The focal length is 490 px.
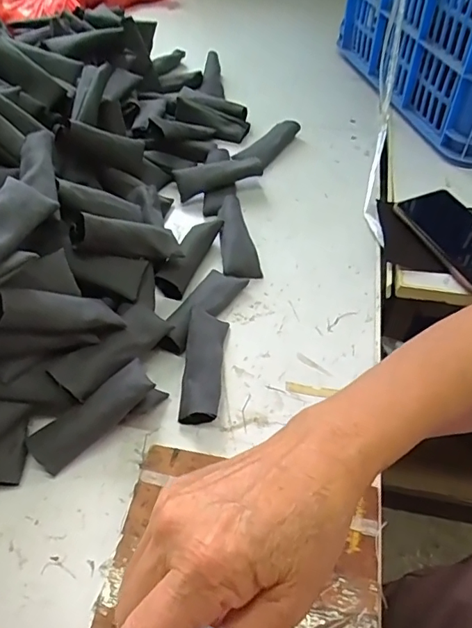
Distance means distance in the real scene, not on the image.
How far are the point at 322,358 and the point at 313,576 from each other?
0.929ft

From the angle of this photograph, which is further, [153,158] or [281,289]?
[153,158]

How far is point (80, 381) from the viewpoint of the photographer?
388 mm

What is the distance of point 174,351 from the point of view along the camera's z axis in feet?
1.500

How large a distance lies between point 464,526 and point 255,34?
1.117 meters

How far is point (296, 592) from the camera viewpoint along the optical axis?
0.179m

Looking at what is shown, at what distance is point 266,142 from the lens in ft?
2.134

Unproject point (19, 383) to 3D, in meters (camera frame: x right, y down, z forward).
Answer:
(-0.171, 0.055, 0.388)

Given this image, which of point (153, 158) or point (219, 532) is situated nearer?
point (219, 532)

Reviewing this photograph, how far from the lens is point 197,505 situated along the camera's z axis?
0.623ft

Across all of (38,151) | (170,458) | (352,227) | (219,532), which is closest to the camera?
(219,532)

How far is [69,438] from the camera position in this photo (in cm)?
38.4

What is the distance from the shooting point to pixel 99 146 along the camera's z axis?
528 mm

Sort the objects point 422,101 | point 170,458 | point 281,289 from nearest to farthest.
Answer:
point 170,458
point 281,289
point 422,101

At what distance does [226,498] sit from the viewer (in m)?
0.192

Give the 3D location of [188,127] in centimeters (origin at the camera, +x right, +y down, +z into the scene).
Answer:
(-6.2, -24.5, 64.2)

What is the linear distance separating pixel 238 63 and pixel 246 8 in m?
0.104

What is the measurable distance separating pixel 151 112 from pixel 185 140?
0.215ft

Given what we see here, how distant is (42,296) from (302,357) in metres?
0.231

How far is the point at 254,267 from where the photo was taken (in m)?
0.518

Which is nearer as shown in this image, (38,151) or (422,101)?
(38,151)

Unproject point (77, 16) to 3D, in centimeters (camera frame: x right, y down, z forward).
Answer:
(-24.2, -45.4, 74.4)

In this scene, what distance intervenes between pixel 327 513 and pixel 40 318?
0.863 feet
